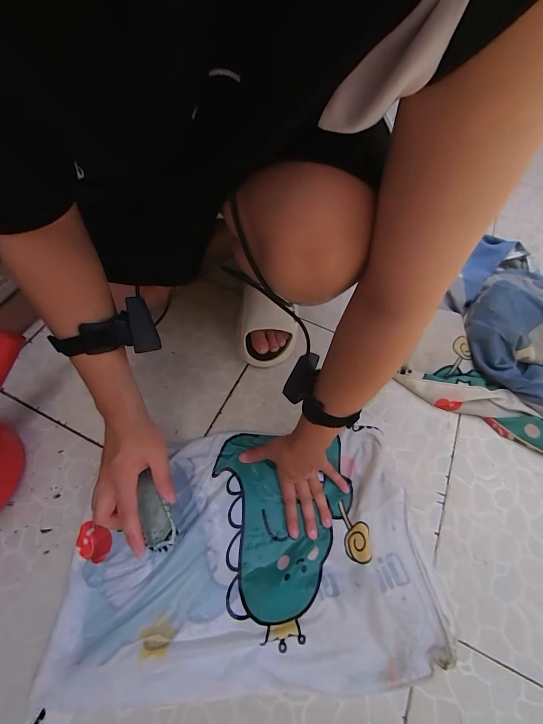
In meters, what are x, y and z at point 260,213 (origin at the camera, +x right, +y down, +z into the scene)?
(-0.009, -0.121, 0.261)

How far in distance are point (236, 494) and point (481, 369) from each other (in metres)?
0.498

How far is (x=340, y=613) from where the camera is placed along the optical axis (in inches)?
17.02

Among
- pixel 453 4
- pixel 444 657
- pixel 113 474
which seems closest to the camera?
pixel 453 4

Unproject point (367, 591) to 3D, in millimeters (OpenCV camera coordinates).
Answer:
(131, 314, 437)

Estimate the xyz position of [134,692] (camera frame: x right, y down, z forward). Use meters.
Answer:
(-0.167, 0.402, 0.388)

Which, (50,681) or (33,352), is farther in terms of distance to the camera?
(33,352)

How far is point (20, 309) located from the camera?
0.594 meters

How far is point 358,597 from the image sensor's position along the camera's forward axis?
1.434ft

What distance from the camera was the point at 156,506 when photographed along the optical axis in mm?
395

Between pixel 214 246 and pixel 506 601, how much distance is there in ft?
2.602

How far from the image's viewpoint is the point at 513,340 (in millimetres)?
570

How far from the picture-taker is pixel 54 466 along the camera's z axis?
0.513 meters

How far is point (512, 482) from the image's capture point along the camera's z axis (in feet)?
1.768

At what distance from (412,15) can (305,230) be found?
0.124 m

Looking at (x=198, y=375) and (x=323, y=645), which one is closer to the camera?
(x=323, y=645)

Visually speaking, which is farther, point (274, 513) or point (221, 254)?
point (221, 254)

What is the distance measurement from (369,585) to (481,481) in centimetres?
25.6

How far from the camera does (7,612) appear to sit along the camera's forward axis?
417 mm

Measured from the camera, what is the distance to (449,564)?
0.474 meters

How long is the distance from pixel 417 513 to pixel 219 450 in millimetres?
329

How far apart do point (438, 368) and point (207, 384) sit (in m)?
0.443

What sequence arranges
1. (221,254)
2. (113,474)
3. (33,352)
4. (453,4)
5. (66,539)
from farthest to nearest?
(221,254) → (33,352) → (66,539) → (113,474) → (453,4)
